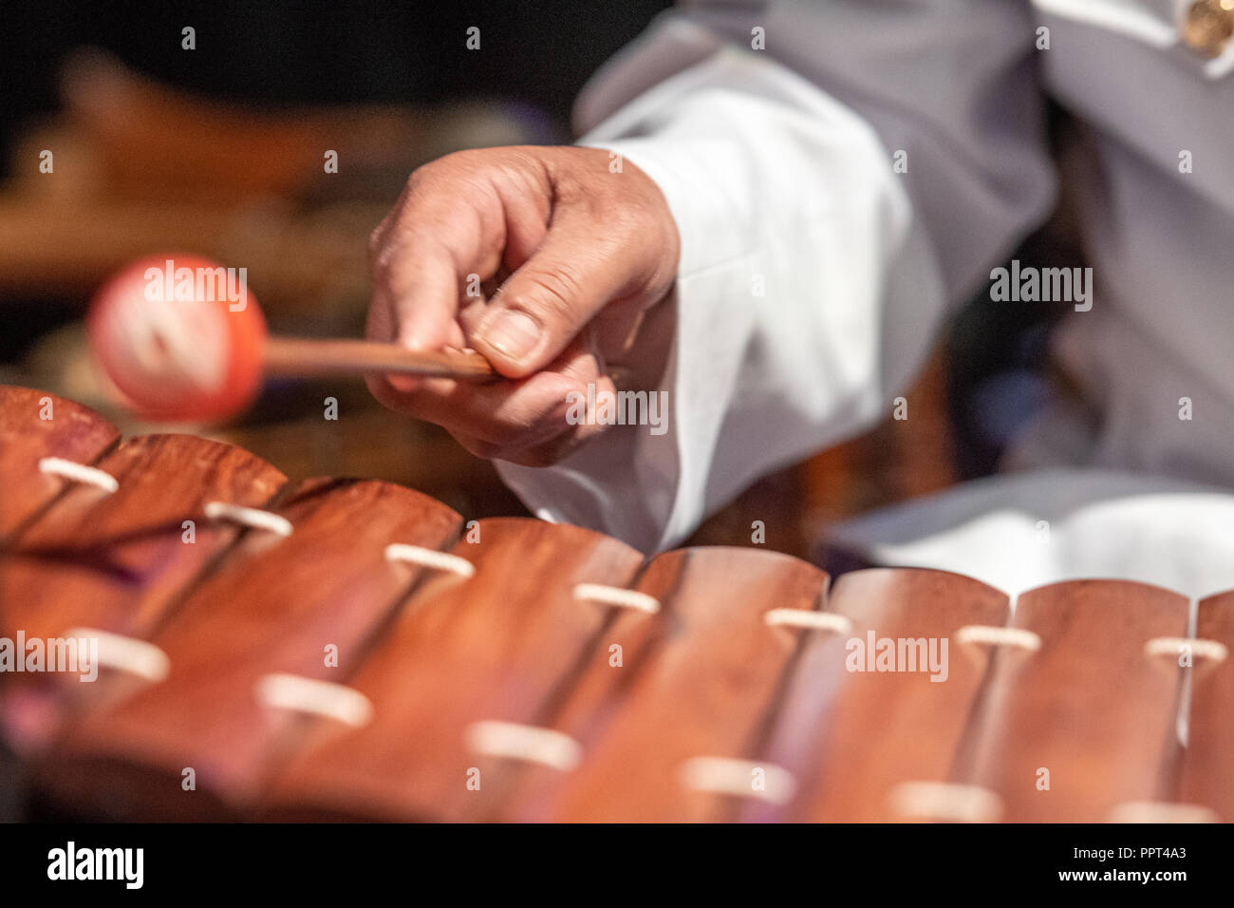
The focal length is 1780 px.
The camera is separated from the white cord at [78, 473] by 60.4 cm.
The actual distance between the wooden mallet handle at [369, 360] and the white cord at [78, 473] is close to 11.0 cm.
The wooden mallet handle at [369, 360] has a width of 1.0 cm.
